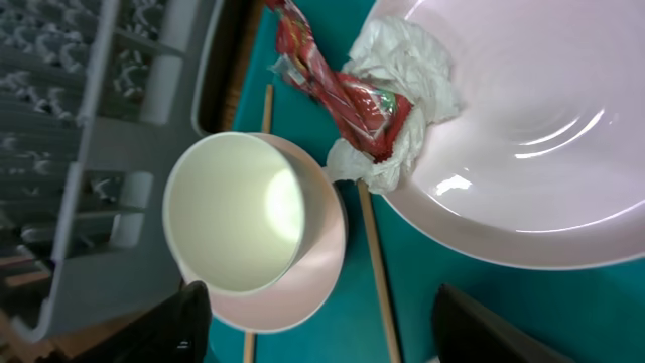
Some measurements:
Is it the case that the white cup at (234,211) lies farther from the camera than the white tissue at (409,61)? yes
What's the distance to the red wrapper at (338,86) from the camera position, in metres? 0.173
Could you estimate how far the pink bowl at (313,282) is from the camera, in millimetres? 207
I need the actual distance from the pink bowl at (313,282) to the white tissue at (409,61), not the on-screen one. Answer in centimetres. 14.2
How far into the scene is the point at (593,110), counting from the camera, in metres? 0.161
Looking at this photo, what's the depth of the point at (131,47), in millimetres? 198
